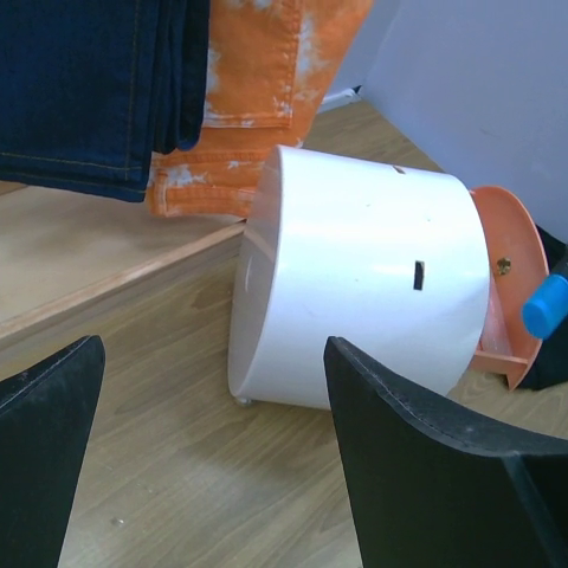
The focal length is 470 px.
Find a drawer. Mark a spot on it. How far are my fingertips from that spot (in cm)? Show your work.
Where the fingertips would meet: at (212, 348), depth: about 14.9 cm
Drawer: at (512, 284), depth: about 39.9 cm
Forward = object depth - fingertip depth = 39.9 - 14.9 = 25.0 cm
Right of the fingertips: about 25.0 cm
Down from the fingertips: about -2.3 cm
Distance = sqrt(forward^2 + right^2 + down^2) = sqrt(25.0^2 + 25.0^2 + (-2.3)^2) = 35.4 cm
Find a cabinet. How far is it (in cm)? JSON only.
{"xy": [360, 296], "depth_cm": 33.7}
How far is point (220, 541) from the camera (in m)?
0.437
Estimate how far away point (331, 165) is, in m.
0.385
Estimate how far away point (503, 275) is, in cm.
41.4
